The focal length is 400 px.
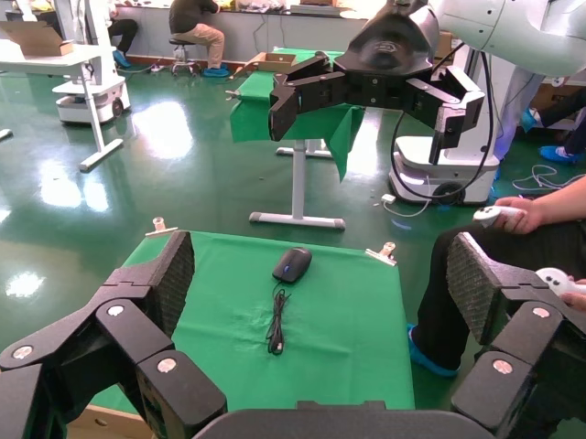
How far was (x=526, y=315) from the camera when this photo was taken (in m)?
0.100

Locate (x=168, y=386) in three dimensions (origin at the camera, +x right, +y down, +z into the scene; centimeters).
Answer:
(-2.5, 3.4, 7.9)

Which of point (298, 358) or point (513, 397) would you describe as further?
point (298, 358)

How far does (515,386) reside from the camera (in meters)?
0.077

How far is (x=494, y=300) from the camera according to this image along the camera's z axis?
119mm

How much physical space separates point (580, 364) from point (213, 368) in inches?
24.29

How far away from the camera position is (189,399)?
0.076 meters

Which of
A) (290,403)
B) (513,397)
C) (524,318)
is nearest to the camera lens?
(513,397)

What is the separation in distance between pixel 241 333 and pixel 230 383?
0.099 metres

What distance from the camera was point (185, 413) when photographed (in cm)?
7.3

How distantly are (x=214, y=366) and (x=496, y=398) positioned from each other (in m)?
0.629

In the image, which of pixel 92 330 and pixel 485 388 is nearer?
pixel 485 388

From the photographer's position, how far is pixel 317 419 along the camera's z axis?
6.9cm

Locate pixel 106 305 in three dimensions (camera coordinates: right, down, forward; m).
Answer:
(-0.050, 0.023, 0.107)

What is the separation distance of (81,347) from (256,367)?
0.589m

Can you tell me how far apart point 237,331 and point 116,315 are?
63.1 cm

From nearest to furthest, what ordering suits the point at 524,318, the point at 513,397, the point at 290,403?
1. the point at 513,397
2. the point at 524,318
3. the point at 290,403

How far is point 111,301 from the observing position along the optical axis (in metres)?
0.109

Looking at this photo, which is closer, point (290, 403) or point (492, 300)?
point (492, 300)

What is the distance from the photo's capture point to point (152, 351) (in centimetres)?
8.9

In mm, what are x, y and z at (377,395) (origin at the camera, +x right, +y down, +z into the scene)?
(133, 276, 616)

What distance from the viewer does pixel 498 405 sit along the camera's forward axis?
73 mm
